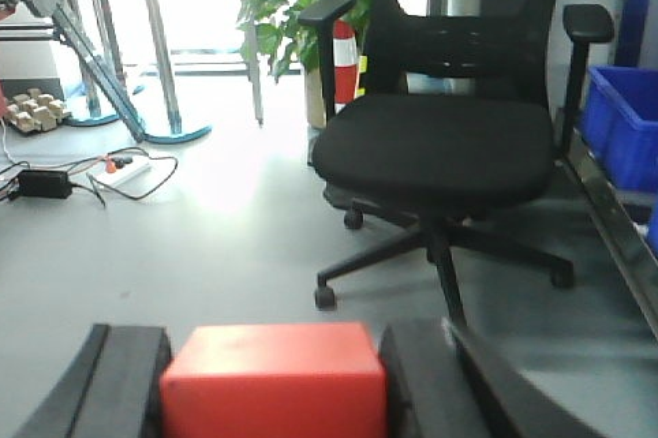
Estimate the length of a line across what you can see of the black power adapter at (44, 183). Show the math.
Actual size ≈ 18.2 cm
Edge pixels: (19, 182), (72, 185)
Size in pixels = √((72 - 19)² + (185 - 182)²) = 53 px
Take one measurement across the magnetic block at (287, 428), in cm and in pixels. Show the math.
Actual size ≈ 3.0 cm
Edge pixels: (163, 430), (387, 427)
Size in pixels = √((387 - 163)² + (430 - 427)²) = 224 px
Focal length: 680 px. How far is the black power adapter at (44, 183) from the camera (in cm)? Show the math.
Distance from the camera = focal length · actual size / size in pixels = 680 · 18.2 / 53 = 233.5 cm
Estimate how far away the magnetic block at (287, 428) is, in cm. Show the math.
Distance from the camera = focal length · actual size / size in pixels = 680 · 3.0 / 224 = 9.1 cm
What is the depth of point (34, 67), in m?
2.97
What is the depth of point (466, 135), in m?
1.39
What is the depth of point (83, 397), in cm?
8.5
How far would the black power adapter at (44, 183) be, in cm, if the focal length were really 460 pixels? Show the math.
Distance from the camera = focal length · actual size / size in pixels = 460 · 18.2 / 53 = 158.0 cm
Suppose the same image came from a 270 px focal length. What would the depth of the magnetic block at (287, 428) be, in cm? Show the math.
Distance from the camera = focal length · actual size / size in pixels = 270 · 3.0 / 224 = 3.6 cm
